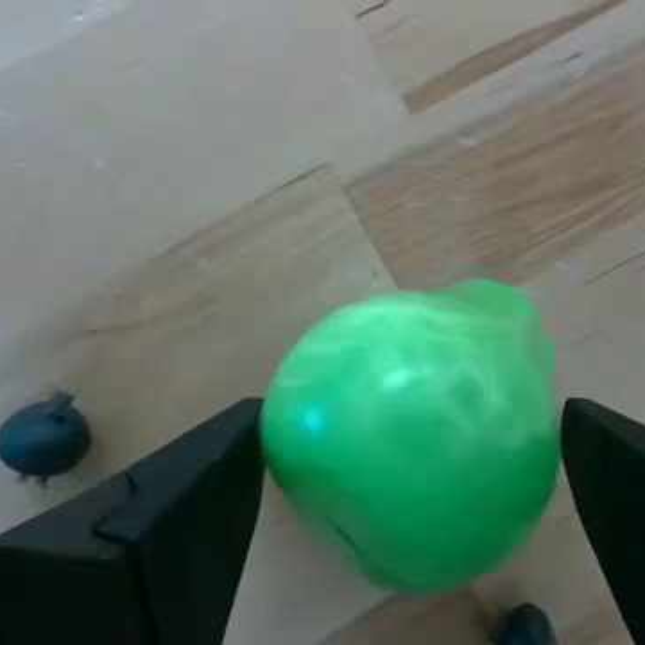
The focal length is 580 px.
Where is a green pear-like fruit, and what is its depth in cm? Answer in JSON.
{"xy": [412, 430], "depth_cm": 9.1}
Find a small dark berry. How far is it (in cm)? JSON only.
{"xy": [42, 436], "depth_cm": 10.5}
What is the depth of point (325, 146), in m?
0.122
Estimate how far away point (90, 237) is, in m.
0.115
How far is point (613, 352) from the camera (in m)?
0.132
